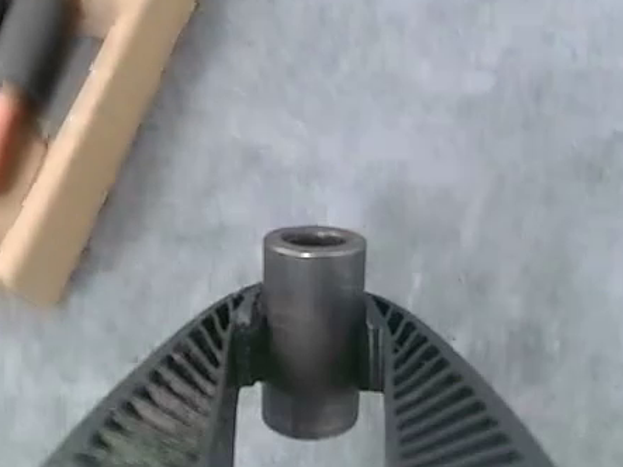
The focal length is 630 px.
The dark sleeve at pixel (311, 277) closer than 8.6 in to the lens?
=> yes
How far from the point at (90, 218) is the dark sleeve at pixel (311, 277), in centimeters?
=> roughly 10 cm
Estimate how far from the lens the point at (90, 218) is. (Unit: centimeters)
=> The camera is 19 cm from the point at (90, 218).
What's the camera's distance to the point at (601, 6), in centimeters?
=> Maybe 24 cm.
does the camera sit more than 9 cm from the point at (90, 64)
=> yes
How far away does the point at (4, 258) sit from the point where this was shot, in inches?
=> It's roughly 6 in from the lens.
